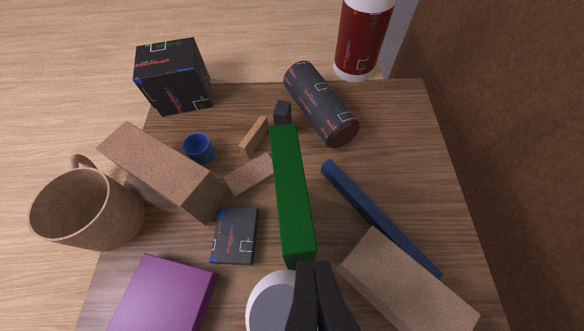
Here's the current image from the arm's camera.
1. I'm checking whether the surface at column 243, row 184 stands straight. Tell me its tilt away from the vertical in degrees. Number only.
90
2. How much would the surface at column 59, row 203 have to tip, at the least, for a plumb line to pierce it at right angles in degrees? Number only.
90
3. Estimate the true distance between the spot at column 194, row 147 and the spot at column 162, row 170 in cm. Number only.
10
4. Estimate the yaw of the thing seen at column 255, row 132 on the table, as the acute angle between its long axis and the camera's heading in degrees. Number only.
31
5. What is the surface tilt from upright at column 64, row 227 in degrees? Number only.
1
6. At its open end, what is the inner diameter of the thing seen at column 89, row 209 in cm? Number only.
7
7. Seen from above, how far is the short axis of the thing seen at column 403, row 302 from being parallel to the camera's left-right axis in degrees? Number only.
43
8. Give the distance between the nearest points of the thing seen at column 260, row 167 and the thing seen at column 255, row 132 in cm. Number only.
1
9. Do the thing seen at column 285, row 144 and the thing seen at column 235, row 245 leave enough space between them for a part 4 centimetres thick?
no
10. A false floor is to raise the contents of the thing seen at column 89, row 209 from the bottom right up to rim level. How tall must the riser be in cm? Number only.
6
